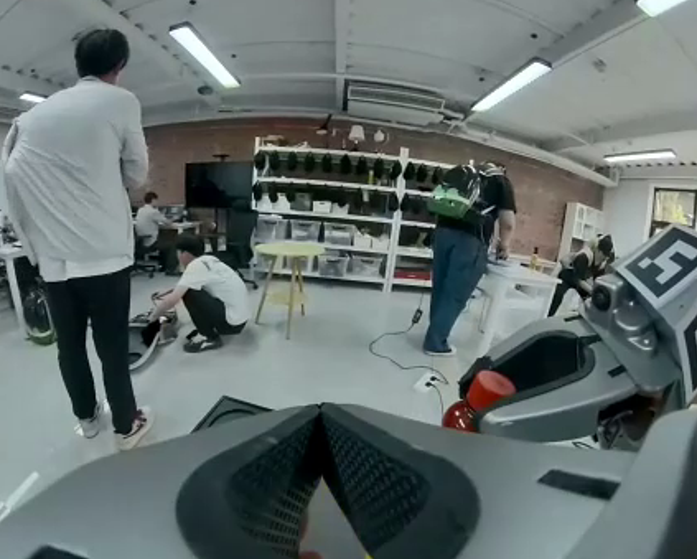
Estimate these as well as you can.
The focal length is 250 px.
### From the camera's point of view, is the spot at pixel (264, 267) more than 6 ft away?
yes

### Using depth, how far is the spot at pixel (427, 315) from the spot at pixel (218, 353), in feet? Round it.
Estimated: 7 ft.

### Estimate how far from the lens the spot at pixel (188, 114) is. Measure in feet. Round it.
Roughly 11 ft from the viewpoint.

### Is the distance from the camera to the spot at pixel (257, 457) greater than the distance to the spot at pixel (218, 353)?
no

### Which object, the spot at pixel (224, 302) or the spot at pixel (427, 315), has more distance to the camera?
The spot at pixel (427, 315) lies farther out.

